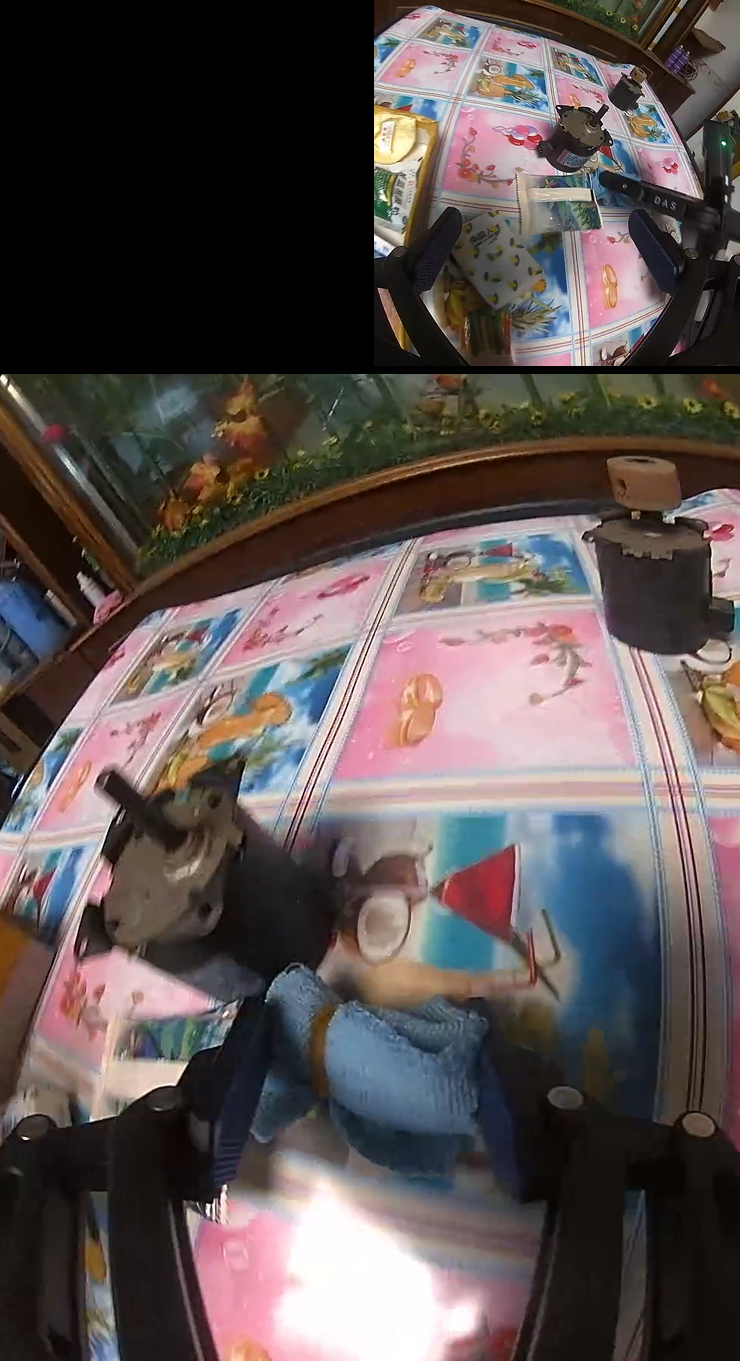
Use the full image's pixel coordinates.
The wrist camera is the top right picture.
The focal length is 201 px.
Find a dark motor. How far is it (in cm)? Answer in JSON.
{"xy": [577, 141], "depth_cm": 20.1}
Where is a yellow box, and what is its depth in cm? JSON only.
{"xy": [424, 177], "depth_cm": 14.0}
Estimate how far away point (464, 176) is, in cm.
19.1
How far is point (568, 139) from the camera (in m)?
0.205
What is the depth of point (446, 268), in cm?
13.4
